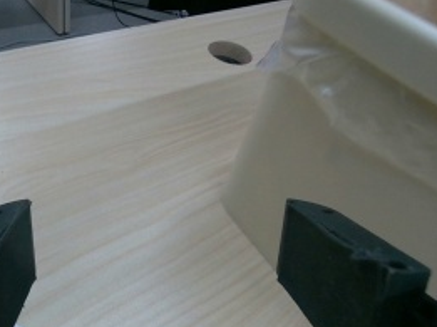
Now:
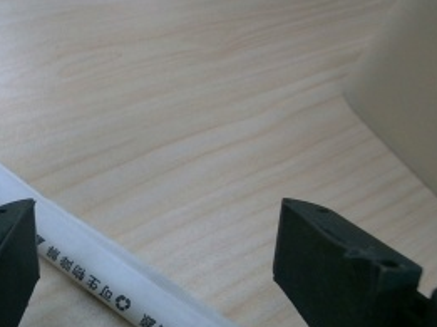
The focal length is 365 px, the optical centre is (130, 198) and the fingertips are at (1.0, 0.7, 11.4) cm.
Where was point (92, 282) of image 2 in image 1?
out of view
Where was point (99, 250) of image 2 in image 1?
out of view
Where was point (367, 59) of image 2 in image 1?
[236, 166]
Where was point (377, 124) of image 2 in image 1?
[243, 223]
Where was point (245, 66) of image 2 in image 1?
[148, 180]
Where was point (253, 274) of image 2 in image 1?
out of view
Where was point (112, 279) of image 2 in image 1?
out of view
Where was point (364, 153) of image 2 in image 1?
[233, 247]
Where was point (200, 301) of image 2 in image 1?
out of view
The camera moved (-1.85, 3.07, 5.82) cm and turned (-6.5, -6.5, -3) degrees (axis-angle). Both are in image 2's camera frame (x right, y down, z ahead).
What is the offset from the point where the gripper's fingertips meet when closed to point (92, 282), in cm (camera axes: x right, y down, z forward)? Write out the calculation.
Match in image 1: out of view, so can't triangulate
Depth ≈ 11.9 cm
Right of the camera = (x - centre x) * depth / focal length = (92 - 130) * 11.9 / 365 = -1.2 cm
Down from the camera = (y - centre y) * depth / focal length = (282 - 198) * 11.9 / 365 = 2.7 cm
From the fingertips = (right, down, depth) - fingertips = (-1.2, 2.7, 11.9) - (1.0, 0.7, 11.4) = (-2.2, 2.0, 0.5) cm
Between the fingers? no
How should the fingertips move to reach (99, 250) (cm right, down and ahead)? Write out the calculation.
Match in image 1: out of view, so can't triangulate
Depth ≈ 12.2 cm
Right of the camera = (x - centre x) * depth / focal length = (99 - 130) * 12.2 / 365 = -1.0 cm
Down from the camera = (y - centre y) * depth / focal length = (250 - 198) * 12.2 / 365 = 1.7 cm
From the fingertips = (right, down, depth) - fingertips = (-1.0, 1.7, 12.2) - (1.0, 0.7, 11.4) = (-2.0, 1.0, 0.8) cm
Between the fingers? maybe
